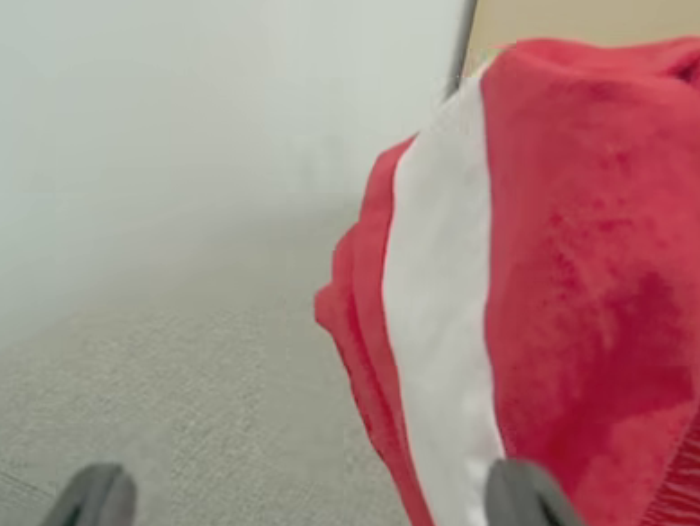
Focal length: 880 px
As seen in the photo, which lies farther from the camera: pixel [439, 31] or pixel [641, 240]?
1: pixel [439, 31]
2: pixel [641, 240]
1: pixel [439, 31]
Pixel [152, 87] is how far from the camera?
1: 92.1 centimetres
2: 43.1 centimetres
1: 92.1 centimetres
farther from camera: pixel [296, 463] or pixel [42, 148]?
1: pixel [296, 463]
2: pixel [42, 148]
2: pixel [42, 148]
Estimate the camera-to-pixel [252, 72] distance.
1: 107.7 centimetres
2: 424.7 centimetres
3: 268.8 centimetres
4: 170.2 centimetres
1: 107.7 centimetres
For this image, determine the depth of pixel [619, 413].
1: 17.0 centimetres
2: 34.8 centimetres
1: 17.0 centimetres
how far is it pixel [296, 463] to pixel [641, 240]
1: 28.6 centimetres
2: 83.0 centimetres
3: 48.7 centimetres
1: 28.6 centimetres
